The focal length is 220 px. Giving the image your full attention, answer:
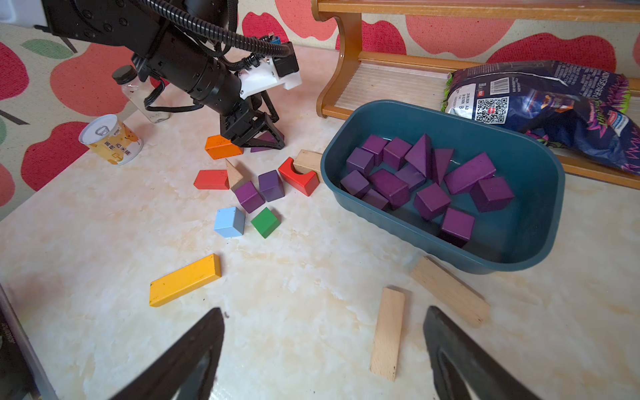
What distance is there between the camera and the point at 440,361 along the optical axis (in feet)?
0.295

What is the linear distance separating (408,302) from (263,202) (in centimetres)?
23.5

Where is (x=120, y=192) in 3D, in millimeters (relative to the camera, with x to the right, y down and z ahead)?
(-382, 0, 425)

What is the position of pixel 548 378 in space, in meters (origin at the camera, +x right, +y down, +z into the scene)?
(0.204, 0.157, 0.202)

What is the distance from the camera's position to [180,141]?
47.2 centimetres

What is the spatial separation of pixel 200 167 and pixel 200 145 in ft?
0.186

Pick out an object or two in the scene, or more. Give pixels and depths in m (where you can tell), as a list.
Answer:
- small clear bottle [139,93]
- yellow can [110,139]: 0.429 m
- storage bin [540,221]: 0.222 m
- red arch [298,176]: 0.334 m
- yellow plank [185,280]: 0.296 m
- orange block [221,146]: 0.399 m

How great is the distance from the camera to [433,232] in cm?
28.3

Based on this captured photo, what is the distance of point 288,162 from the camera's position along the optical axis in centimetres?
35.4

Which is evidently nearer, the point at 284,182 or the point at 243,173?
the point at 284,182

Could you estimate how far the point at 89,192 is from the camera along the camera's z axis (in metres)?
0.440

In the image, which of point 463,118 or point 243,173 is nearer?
point 463,118

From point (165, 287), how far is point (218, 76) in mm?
263

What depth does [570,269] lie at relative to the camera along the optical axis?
241 millimetres

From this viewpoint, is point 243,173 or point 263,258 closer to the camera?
point 263,258

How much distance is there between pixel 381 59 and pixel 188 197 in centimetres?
44.6

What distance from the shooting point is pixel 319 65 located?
0.531 metres

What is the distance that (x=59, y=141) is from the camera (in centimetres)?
51.1
